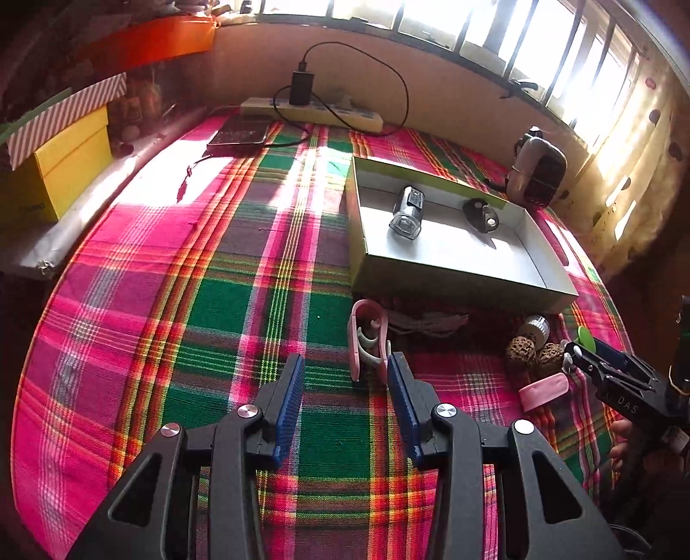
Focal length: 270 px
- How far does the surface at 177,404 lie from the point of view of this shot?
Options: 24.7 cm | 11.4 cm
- 11.4 cm
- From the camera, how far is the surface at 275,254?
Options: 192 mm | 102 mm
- 192 mm
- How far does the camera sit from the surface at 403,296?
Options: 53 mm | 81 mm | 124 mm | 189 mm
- 189 mm
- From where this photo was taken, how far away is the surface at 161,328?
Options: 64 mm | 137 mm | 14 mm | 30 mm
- 137 mm
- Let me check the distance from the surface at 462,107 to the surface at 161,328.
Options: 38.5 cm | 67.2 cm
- 67.2 cm
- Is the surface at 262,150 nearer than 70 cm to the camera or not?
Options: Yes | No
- Yes
